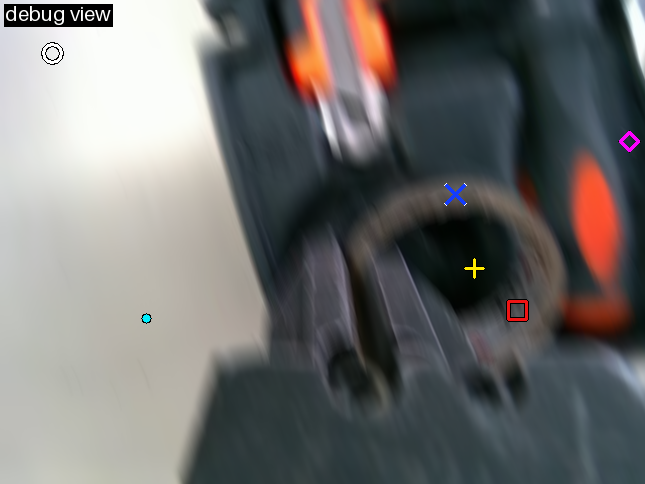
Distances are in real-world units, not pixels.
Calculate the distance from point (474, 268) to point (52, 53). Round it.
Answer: 16 cm
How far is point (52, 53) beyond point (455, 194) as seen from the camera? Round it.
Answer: 6 cm
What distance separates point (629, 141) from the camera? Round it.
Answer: 11 cm
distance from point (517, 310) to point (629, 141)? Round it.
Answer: 6 cm
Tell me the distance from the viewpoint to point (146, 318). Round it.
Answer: 14 cm
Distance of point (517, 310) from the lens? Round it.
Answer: 10 cm
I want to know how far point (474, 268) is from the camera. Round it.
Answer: 11 cm
